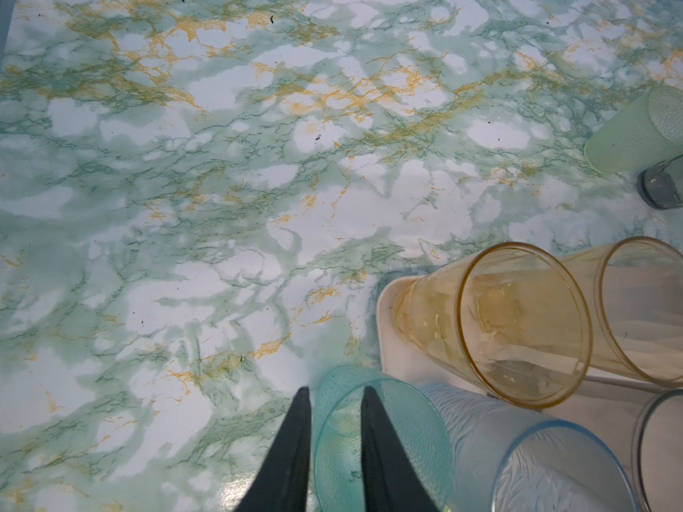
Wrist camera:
What is the depth value of the tabletop at (x=173, y=222)? (Unit: m) A rough figure will do. Reply in plain English. It's about 0.28 m away.
How far off is pixel (x=423, y=166) from whoever took this picture? (Unit: m) A rough figure will do. Reply in plain English. It's roughly 0.34 m from the lens.
Does the camera see pixel (x=553, y=437) from a shorter distance than the tray at (x=385, y=310)? (yes/no) yes
